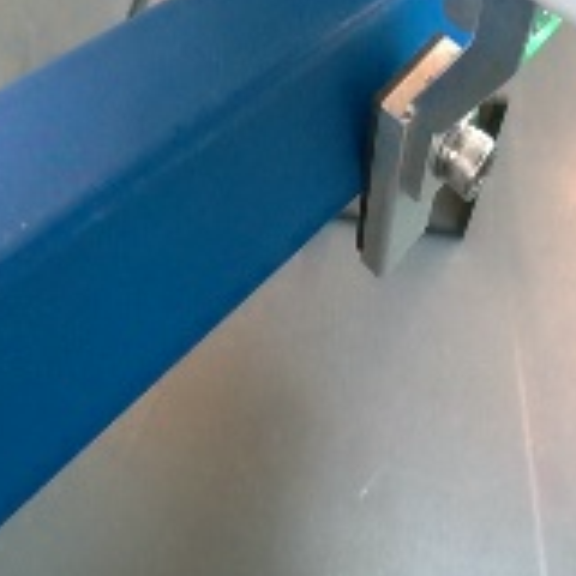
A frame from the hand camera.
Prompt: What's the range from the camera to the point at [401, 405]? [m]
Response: about 0.27 m

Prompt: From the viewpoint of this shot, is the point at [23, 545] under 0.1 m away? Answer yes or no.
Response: no

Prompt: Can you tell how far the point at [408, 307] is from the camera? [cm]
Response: about 29 cm

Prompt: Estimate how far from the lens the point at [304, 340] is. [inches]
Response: about 11 in

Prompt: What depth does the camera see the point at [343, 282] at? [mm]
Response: about 301 mm

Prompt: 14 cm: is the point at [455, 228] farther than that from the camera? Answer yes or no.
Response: yes

